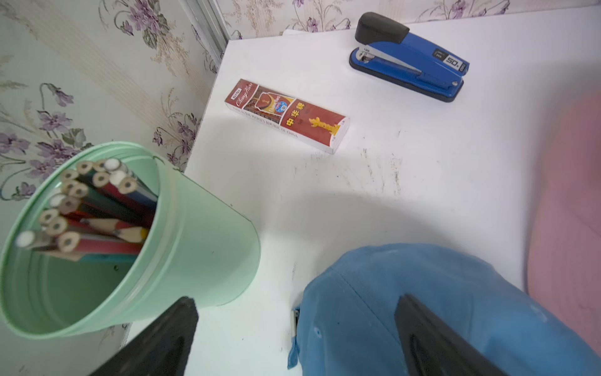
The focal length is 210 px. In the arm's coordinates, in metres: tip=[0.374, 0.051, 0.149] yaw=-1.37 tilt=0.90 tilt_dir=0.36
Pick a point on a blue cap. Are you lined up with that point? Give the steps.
Blue cap: at (347, 341)
Spot straight below the gripper: (314, 297)
Offset right in the picture ≈ 0.022 m
Offset up in the picture ≈ -0.020 m
Picture right, in the arm's axes = (cos(yaw), sin(yaw)) = (cos(-1.37), sin(-1.37)) = (0.199, -0.980)
Picture up, in the arm's axes = (-sin(yaw), cos(yaw)) = (0.980, 0.199)
Move = offset right × picture right + offset up × picture up = 0.022 × (0.199, -0.980) + (-0.020) × (0.980, 0.199) = (-0.015, -0.026) m
New position = tip + move = (0.374, 0.051) + (-0.015, -0.026) = (0.359, 0.025) m
Length of the move = √((-0.015)² + (-0.026)²) = 0.030 m
Lined up (within 0.02 m)? 0.030 ≥ 0.02, so no
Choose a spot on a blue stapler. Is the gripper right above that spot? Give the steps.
Blue stapler: at (397, 56)
Spot straight below the gripper: (314, 297)
Offset right in the picture ≈ 0.113 m
Offset up in the picture ≈ 0.261 m
Picture right, in the arm's axes = (cos(yaw), sin(yaw)) = (cos(-1.37), sin(-1.37)) = (0.199, -0.980)
Picture up, in the arm's axes = (-sin(yaw), cos(yaw)) = (0.980, 0.199)
Move = offset right × picture right + offset up × picture up = 0.113 × (0.199, -0.980) + 0.261 × (0.980, 0.199) = (0.278, -0.059) m
New position = tip + move = (0.374, 0.051) + (0.278, -0.059) = (0.652, -0.008) m
Length of the move = √(0.278² + (-0.059)²) = 0.284 m
Lined up (within 0.02 m)? 0.284 ≥ 0.02, so no
